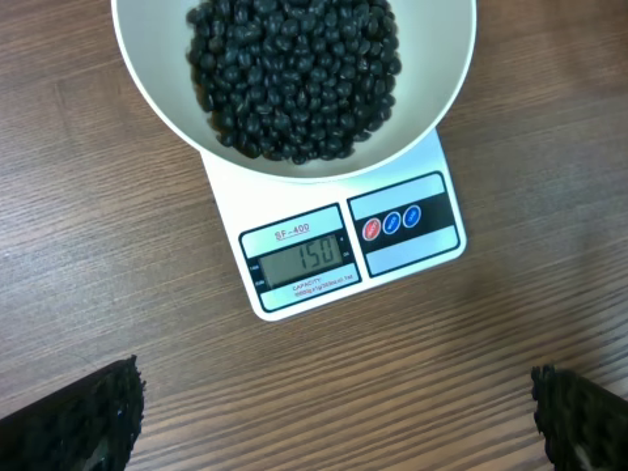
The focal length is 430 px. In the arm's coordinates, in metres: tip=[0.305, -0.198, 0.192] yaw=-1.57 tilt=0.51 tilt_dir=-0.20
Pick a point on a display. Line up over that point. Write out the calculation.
Display: pixel (302, 261)
Where the gripper would land: (315, 297)
Gap right in the image: about -0.008 m
Gap up in the image: about 0.025 m
Image right, in the arm's axes = (cos(yaw), sin(yaw)) = (cos(-1.57), sin(-1.57)) = (0.001, -1.000)
Image up, in the arm's axes = (-sin(yaw), cos(yaw)) = (1.000, 0.001)
Move = gap right * image right + gap up * image up = -0.008 * (0.001, -1.000) + 0.025 * (1.000, 0.001) = (0.025, 0.008) m
Goal = tip + move = (0.305, -0.198) + (0.025, 0.008) = (0.330, -0.190) m
Length of the move = sqrt(0.025^2 + 0.008^2) = 0.026 m
Lined up before the move (within 0.02 m)? 0.026 >= 0.02, so no
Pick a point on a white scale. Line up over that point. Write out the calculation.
White scale: pixel (331, 237)
Where the gripper would land: (315, 297)
Gap right in the image: about 0.010 m
Gap up in the image: about 0.041 m
Image right, in the arm's axes = (cos(yaw), sin(yaw)) = (cos(-1.57), sin(-1.57)) = (0.001, -1.000)
Image up, in the arm's axes = (-sin(yaw), cos(yaw)) = (1.000, 0.001)
Move = gap right * image right + gap up * image up = 0.010 * (0.001, -1.000) + 0.041 * (1.000, 0.001) = (0.041, -0.010) m
Goal = tip + move = (0.305, -0.198) + (0.041, -0.010) = (0.346, -0.208) m
Length of the move = sqrt(0.041^2 + (-0.010)^2) = 0.042 m
Lined up before the move (within 0.02 m)? 0.042 >= 0.02, so no
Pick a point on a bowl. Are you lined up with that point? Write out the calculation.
Bowl: pixel (436, 24)
Where the gripper would land: (315, 297)
Gap right in the image: about 0.062 m
Gap up in the image: about 0.158 m
Image right, in the arm's axes = (cos(yaw), sin(yaw)) = (cos(-1.57), sin(-1.57)) = (0.001, -1.000)
Image up, in the arm's axes = (-sin(yaw), cos(yaw)) = (1.000, 0.001)
Move = gap right * image right + gap up * image up = 0.062 * (0.001, -1.000) + 0.158 * (1.000, 0.001) = (0.158, -0.062) m
Goal = tip + move = (0.305, -0.198) + (0.158, -0.062) = (0.463, -0.260) m
Length of the move = sqrt(0.158^2 + (-0.062)^2) = 0.170 m
Lined up (within 0.02 m)? 0.170 >= 0.02, so no
